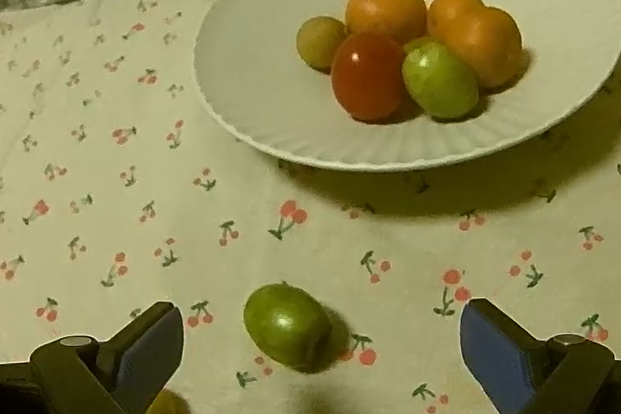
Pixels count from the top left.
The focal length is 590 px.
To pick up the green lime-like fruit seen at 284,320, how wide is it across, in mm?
about 33 mm

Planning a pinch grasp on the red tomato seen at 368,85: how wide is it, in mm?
about 31 mm

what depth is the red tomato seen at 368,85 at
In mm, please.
about 246 mm

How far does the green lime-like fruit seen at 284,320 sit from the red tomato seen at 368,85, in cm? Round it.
about 10 cm

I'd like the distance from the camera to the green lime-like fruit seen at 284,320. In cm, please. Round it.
about 20 cm

